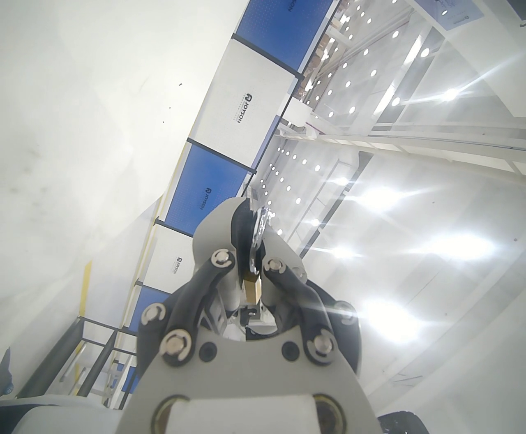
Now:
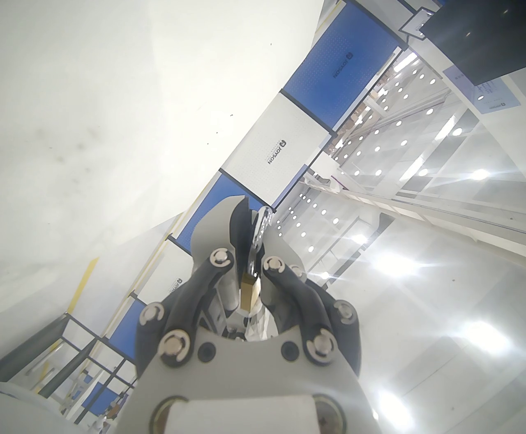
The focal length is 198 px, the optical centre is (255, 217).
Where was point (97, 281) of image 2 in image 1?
[99, 280]
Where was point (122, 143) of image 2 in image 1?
[69, 152]
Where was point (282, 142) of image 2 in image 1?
[248, 96]
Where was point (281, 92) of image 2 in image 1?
[234, 37]
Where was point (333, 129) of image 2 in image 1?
[299, 70]
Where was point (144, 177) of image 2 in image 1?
[106, 177]
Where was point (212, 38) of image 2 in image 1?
[132, 11]
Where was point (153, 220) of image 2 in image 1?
[132, 213]
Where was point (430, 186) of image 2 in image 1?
[404, 115]
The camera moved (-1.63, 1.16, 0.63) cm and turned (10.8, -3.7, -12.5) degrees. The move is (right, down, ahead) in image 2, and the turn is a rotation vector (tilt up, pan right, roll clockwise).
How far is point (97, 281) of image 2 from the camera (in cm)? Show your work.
Same point in image 1: (99, 280)
Lens distortion: too large to triangulate
Depth ≈ 224.8 cm
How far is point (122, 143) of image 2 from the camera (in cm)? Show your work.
Same point in image 1: (69, 152)
Lens distortion: too large to triangulate
Depth ≈ 18.5 cm
